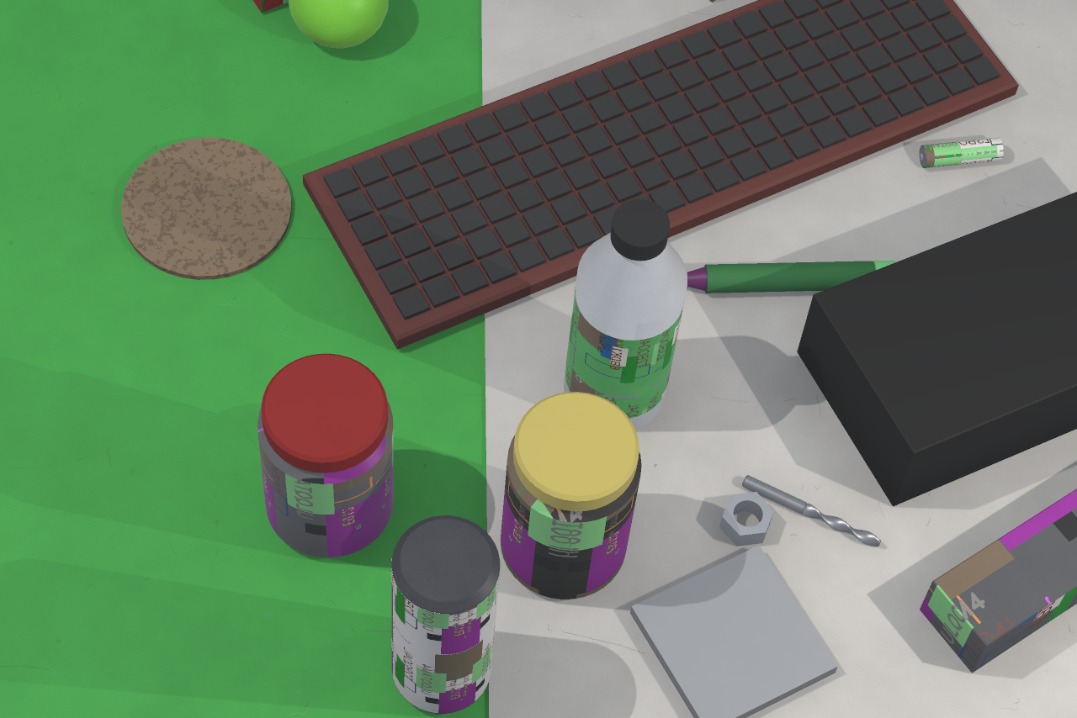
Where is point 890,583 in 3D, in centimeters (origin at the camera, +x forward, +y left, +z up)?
(128.3, -19.5, -12.5)

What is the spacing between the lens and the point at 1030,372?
1284 millimetres

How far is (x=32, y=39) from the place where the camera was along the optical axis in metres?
1.451

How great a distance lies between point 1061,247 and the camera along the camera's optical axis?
1.329m

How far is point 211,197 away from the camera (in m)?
1.391

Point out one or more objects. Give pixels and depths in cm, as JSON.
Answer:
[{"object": "tile", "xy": [733, 638], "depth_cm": 125.1}, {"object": "marker", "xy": [778, 276], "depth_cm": 136.6}]

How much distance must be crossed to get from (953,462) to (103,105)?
1.840ft

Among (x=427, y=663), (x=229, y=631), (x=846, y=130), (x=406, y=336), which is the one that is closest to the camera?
(x=427, y=663)

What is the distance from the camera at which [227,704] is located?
1.228m

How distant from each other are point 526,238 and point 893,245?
0.738 ft

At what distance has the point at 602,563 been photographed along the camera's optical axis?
4.055ft

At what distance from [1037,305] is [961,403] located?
8.3cm

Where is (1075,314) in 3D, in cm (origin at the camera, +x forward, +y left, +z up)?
(130.6, -30.3, 2.5)

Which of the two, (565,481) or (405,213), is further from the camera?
(405,213)

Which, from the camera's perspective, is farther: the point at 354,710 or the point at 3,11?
the point at 3,11

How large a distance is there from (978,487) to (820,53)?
0.309m

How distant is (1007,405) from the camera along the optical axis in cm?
127.2

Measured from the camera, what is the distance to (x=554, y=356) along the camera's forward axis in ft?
4.423
